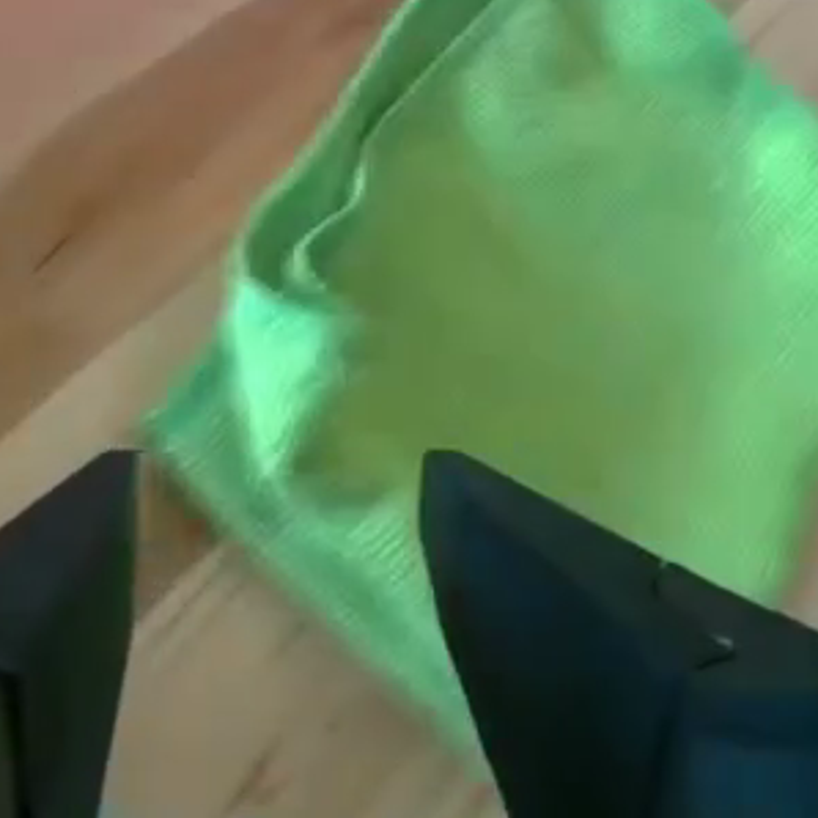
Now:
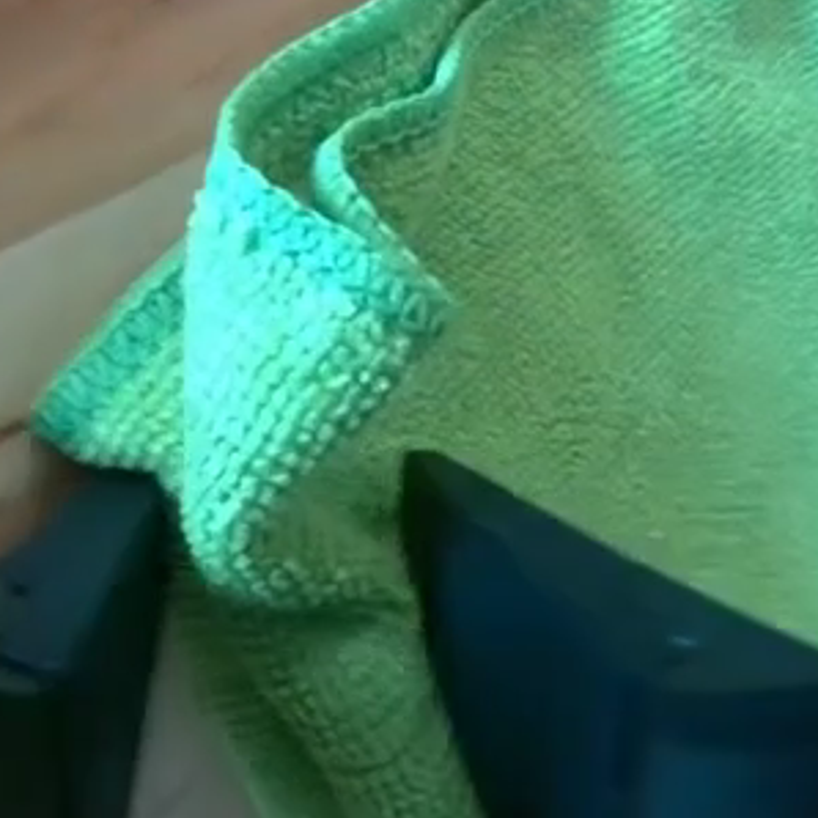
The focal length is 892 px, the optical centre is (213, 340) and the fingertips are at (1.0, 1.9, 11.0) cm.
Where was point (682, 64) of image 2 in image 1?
[520, 119]
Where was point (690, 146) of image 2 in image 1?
[537, 172]
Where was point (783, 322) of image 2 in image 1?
[639, 270]
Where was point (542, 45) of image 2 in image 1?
[418, 139]
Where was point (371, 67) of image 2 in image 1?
[314, 194]
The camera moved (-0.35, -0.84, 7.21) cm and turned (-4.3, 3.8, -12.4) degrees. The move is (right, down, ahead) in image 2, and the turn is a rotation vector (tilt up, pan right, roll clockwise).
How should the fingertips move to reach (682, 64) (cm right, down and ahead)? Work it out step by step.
Match in image 1: (520, 119)
Lens distortion: small
With the camera's turn undone = (520, 119) rotated by (4.3, -3.8, 12.4) degrees = (508, 118)
Parallax in x = 508 - 682 = -174 px
Pixels from centre = 508 - 213 = 295 px
Depth = (focal length * move right - pixels from centre * move ahead) / parallax = (892 * (-0.35) - 295 * 7.21) / (-174) = (-312.2 - 2126.95) / (-174) = -2439.15 / (-174) = 14.0 cm
Right of the camera = (x - centre x) * depth / focal length = (682 - 213) * 14.0 / 892 = 7.4 cm
Down from the camera = (y - centre y) * depth / focal length = (64 - 340) * 14.0 / 892 = -4.3 cm
Offset = (right, down, depth) - fingertips = (7.4, -4.3, 14.0) - (1.0, 1.9, 11.0) = (6.4, -6.2, 3.0) cm
Would the fingertips close on that exact spot? no
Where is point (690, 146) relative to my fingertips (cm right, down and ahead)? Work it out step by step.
Match in image 1: (537, 172)
Lens distortion: small
With the camera's turn undone = (537, 172) rotated by (4.3, -3.8, 12.4) degrees = (511, 174)
Parallax in x = 511 - 690 = -179 px
Pixels from centre = 511 - 213 = 298 px
Depth = (focal length * move right - pixels from centre * move ahead) / parallax = (892 * (-0.35) - 298 * 7.21) / (-179) = (-312.2 - 2148.58) / (-179) = -2460.78 / (-179) = 13.7 cm
Right of the camera = (x - centre x) * depth / focal length = (690 - 213) * 13.7 / 892 = 7.3 cm
Down from the camera = (y - centre y) * depth / focal length = (146 - 340) * 13.7 / 892 = -3.0 cm
Offset = (right, down, depth) - fingertips = (7.3, -3.0, 13.7) - (1.0, 1.9, 11.0) = (6.3, -4.9, 2.7) cm
Would the fingertips close on that exact spot? no
